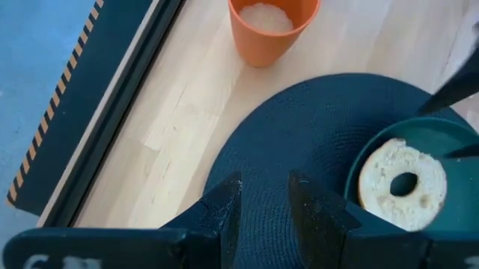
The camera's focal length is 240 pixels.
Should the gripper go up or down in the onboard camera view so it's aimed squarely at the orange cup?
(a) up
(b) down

(a) up

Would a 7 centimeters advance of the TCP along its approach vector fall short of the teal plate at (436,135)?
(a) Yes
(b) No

(a) Yes

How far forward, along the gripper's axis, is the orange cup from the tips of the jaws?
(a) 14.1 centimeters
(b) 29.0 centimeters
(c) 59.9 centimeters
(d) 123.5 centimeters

(a) 14.1 centimeters

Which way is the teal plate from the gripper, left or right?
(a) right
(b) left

(a) right

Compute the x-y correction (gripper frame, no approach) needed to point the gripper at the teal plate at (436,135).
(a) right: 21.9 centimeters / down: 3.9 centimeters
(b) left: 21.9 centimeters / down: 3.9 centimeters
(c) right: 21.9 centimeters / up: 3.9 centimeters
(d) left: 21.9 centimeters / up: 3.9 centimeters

(a) right: 21.9 centimeters / down: 3.9 centimeters

